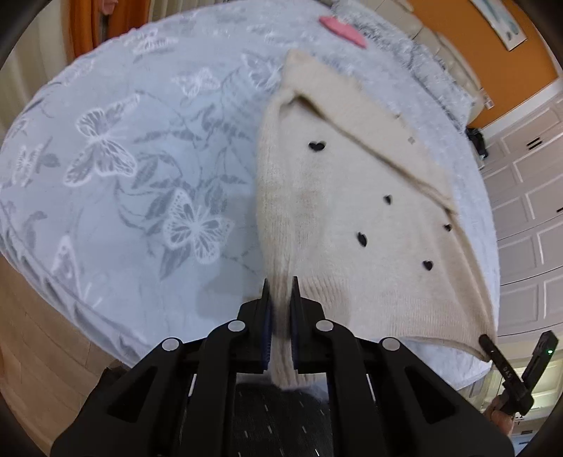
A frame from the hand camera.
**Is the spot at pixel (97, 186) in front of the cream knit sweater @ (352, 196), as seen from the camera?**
Yes

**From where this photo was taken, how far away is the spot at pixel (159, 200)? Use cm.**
19.0

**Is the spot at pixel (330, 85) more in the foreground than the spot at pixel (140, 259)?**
No

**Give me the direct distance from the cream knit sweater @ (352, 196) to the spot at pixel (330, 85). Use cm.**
25.9

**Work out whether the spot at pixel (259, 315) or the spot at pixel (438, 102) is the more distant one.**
spot at pixel (438, 102)

